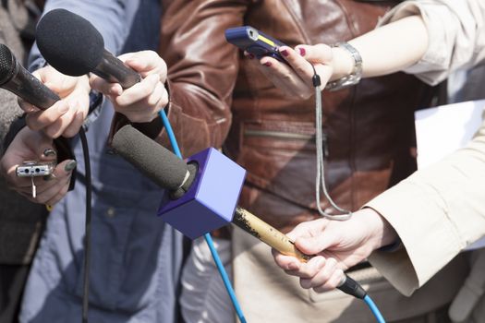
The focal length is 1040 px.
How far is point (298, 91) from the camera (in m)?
1.236
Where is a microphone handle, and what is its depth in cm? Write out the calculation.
Location: (285, 245)
Endpoints: (235, 213), (365, 295)
Span in the image = √((365 - 235)² + (295 - 213)²) = 154 px
Actual span ≈ 16.1 cm
Distance from the camera = focal length · actual span / span in the image = 1040 · 16.1 / 154 = 108.7 cm
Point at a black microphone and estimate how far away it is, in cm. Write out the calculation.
Location: (216, 189)
Endpoints: (115, 136), (364, 296)
Span in the image = √((364 - 115)² + (296 - 136)²) = 296 px
Actual span ≈ 28.9 cm
Distance from the camera = focal length · actual span / span in the image = 1040 · 28.9 / 296 = 101.5 cm
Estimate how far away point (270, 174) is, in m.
1.459
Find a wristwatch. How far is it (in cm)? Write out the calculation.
Location: (351, 76)
Endpoints: (341, 89), (355, 48)
Span in the image = √((355 - 341)² + (89 - 48)²) = 43 px
Actual span ≈ 5.4 cm
Distance from the camera = focal length · actual span / span in the image = 1040 · 5.4 / 43 = 130.6 cm
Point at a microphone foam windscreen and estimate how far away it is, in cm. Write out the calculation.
Location: (150, 158)
Endpoints: (115, 133), (183, 182)
Span in the image = √((183 - 115)² + (182 - 133)²) = 84 px
Actual span ≈ 8.1 cm
Distance from the camera = focal length · actual span / span in the image = 1040 · 8.1 / 84 = 100.3 cm
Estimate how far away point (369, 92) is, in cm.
144.4
